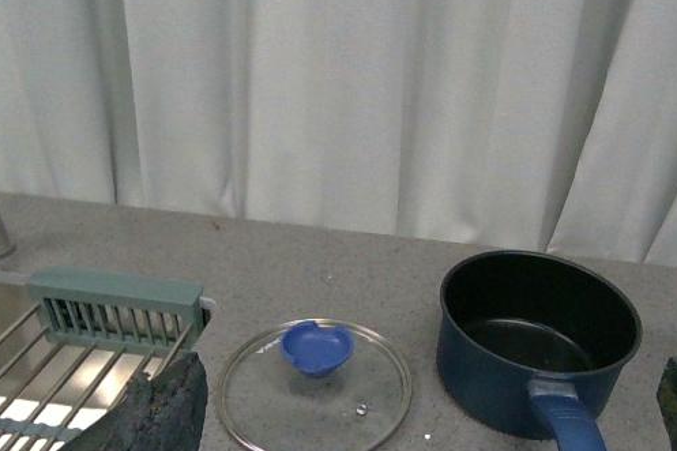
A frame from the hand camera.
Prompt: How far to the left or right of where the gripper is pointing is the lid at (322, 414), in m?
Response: Approximately 0.057 m to the left.

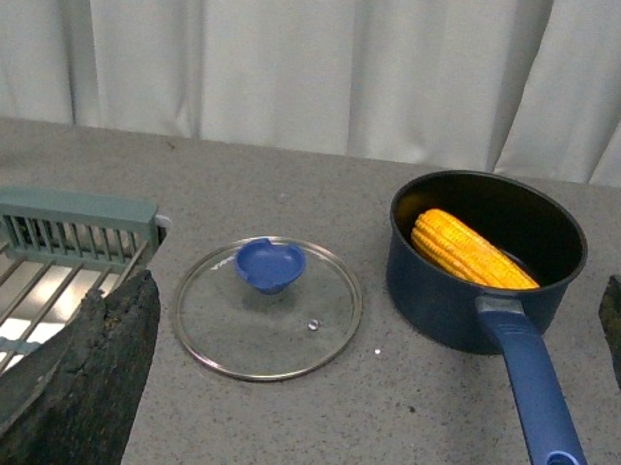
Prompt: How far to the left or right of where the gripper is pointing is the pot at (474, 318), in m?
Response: Approximately 0.106 m to the right.

